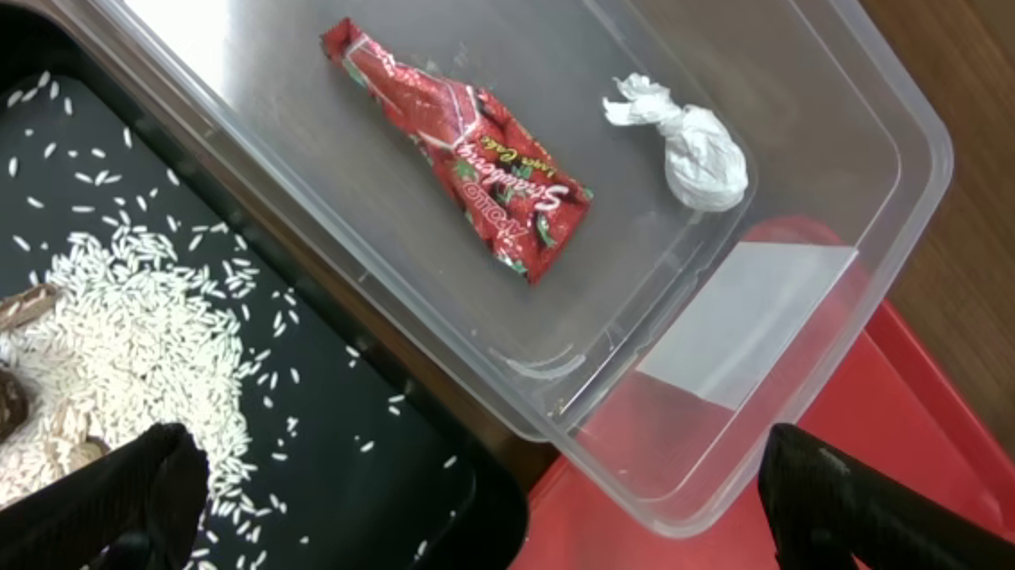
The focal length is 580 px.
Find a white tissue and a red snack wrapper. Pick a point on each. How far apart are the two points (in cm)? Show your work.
White tissue: at (707, 178), depth ≈ 26.9 cm
Red snack wrapper: at (524, 201), depth ≈ 26.0 cm
Gap in the image plane ≈ 8.6 cm
Depth gap = 26.9 - 26.0 = 0.9 cm
Total distance = √(gap in the image plane² + depth gap²) = √(8.6² + 0.9²) = 8.6 cm
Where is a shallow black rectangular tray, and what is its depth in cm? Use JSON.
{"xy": [381, 500], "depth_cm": 24.8}
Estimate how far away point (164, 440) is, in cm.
8.6
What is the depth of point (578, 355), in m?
0.277
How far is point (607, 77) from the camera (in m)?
0.286
